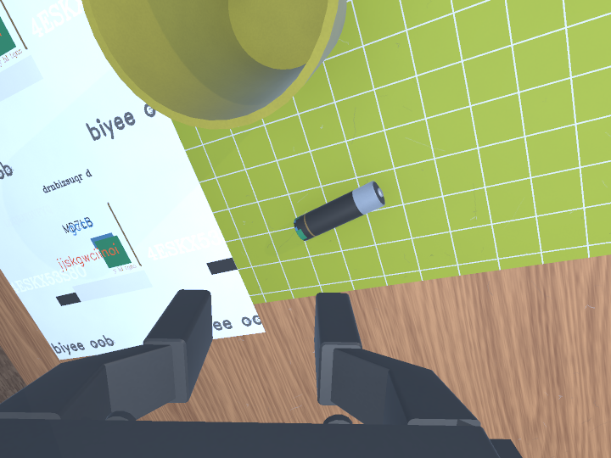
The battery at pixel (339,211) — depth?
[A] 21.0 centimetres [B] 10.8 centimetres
A
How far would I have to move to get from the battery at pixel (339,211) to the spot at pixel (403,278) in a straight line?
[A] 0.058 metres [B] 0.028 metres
A
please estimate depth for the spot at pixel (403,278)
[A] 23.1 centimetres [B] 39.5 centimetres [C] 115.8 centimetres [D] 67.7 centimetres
A
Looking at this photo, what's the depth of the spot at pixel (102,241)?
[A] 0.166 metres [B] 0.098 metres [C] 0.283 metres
C
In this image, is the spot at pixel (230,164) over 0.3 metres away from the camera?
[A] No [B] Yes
A
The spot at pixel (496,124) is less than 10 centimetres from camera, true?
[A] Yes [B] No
B
